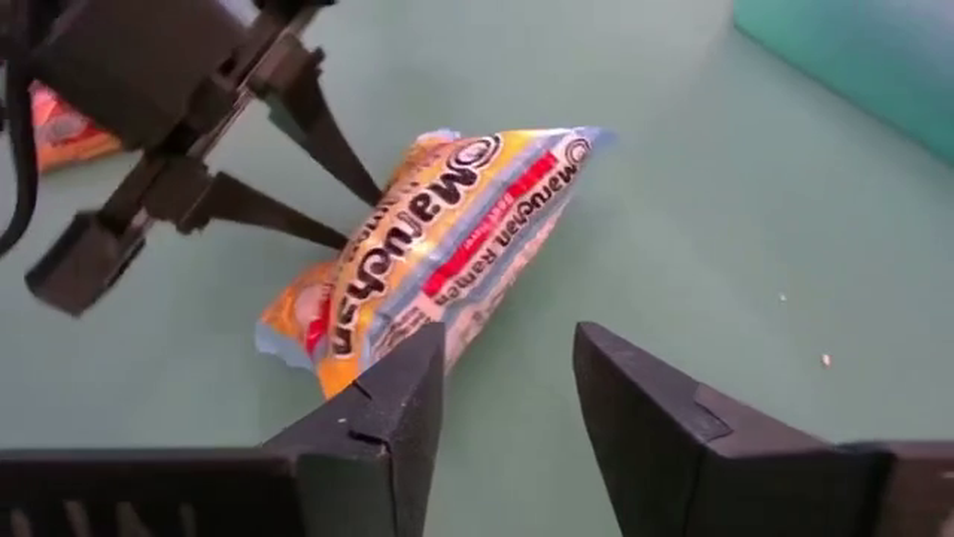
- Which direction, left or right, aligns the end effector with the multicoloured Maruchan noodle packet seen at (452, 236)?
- Pretty sure it's left.
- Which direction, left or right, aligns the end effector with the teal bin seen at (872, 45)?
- Pretty sure it's right.
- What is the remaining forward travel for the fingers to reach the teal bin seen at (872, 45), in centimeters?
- Close to 10.5 centimeters.
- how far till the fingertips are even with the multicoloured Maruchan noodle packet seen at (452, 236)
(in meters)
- 0.060 meters along the approach axis.
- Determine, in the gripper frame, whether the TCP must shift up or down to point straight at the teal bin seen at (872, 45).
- It's up.
